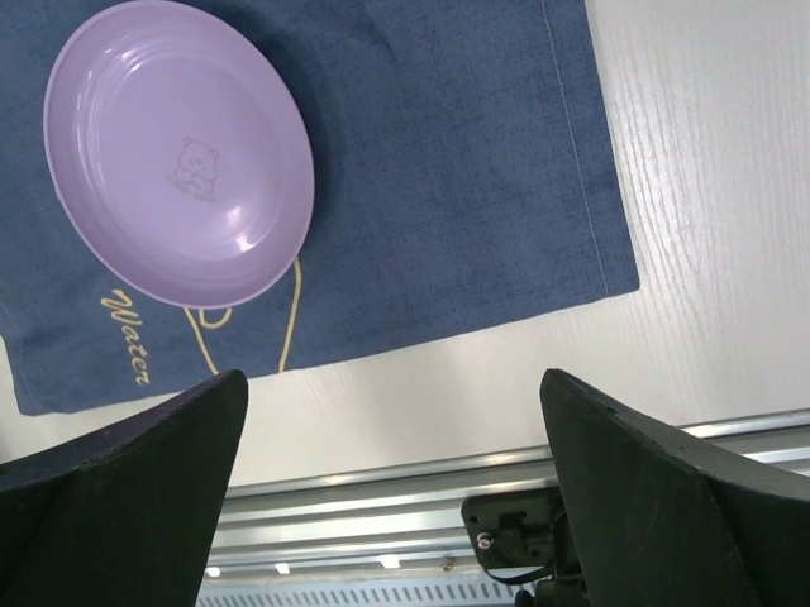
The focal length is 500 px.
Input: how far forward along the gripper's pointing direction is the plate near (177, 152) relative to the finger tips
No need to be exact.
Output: Still 23 cm.
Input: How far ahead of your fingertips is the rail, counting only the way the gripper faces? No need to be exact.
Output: Looks like 7 cm.
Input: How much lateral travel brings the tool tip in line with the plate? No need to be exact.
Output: 16 cm to the left.
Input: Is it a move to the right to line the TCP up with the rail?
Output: Yes.
